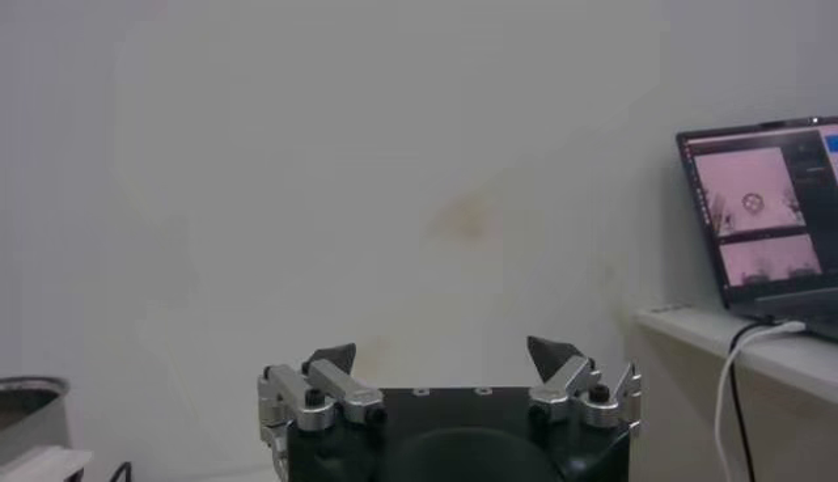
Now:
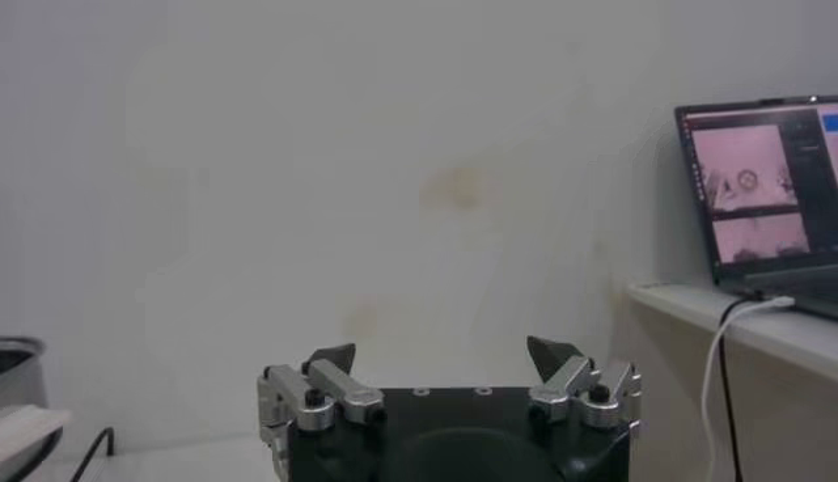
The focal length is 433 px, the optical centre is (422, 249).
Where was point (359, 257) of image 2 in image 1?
[369, 288]
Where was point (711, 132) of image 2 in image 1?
[714, 157]
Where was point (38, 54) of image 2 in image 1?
[67, 105]
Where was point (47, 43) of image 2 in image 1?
[76, 95]
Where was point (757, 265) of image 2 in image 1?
[767, 288]
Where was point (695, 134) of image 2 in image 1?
[698, 159]
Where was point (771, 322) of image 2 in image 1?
[783, 348]
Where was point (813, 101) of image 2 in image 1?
[815, 122]
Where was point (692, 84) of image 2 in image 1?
[692, 110]
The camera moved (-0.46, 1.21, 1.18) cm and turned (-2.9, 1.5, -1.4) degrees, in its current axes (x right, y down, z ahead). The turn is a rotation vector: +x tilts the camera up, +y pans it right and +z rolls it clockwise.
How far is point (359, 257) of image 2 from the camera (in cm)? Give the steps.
Same point in image 1: (369, 288)
Lens distortion: small
Without the rotation = (369, 288) rotated by (2.9, -1.5, 1.4) degrees = (357, 265)
Parallax in y = 265 - 257 = 8 px, too small to triangulate
Depth by eye ≈ 59.9 cm
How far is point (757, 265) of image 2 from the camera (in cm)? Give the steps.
Same point in image 1: (767, 288)
Lens distortion: small
Without the rotation = (767, 288) rotated by (2.9, -1.5, 1.4) degrees = (747, 274)
Parallax in x = 747 - 757 = -10 px
Pixels from centre = 747 - 422 = 325 px
Depth = (focal length · move right - pixels from centre · move ahead) / parallax = (433 · (-0.46) - 325 · 1.18) / (-10) = (-199.18 - 383.5) / (-10) = -582.68 / (-10) = 58.3 cm
